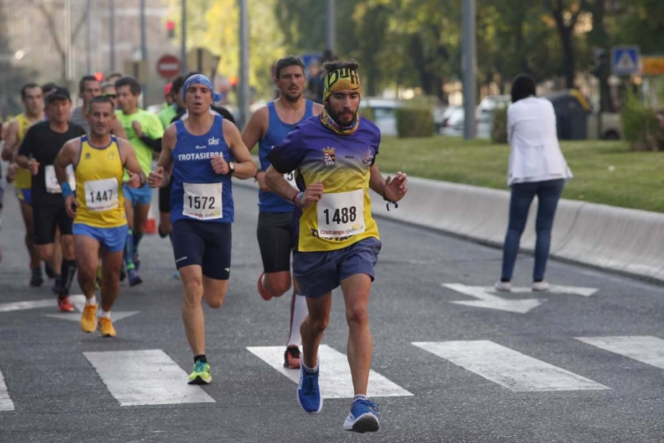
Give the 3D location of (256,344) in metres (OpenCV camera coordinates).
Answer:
(-0.52, 0.84, 10.51)

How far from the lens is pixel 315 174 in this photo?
24.8 feet

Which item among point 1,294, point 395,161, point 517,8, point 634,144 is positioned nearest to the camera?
point 1,294

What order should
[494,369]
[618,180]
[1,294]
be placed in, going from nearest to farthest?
[494,369], [1,294], [618,180]

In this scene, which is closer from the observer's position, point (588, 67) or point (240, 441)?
point (240, 441)

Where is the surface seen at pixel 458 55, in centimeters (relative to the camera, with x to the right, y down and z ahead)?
(505, -661, 6122)

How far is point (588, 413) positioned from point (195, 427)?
199cm

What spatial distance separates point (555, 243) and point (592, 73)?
3465cm

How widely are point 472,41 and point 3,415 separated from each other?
935 inches

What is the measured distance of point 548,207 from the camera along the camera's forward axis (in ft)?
44.1

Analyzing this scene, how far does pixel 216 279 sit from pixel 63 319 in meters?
2.86

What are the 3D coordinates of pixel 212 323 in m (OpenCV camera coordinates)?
(-0.90, 0.77, 11.62)

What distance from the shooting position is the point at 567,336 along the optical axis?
10.7 meters

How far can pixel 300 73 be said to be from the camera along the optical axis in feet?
30.4

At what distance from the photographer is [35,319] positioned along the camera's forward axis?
1191 centimetres

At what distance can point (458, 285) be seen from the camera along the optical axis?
550 inches

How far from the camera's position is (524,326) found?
444 inches

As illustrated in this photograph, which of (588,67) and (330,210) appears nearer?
(330,210)

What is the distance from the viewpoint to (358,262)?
7484 mm

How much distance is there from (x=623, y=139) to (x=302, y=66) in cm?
1684

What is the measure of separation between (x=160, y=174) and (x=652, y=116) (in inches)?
619

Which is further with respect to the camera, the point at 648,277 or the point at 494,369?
the point at 648,277

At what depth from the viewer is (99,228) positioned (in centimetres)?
1084
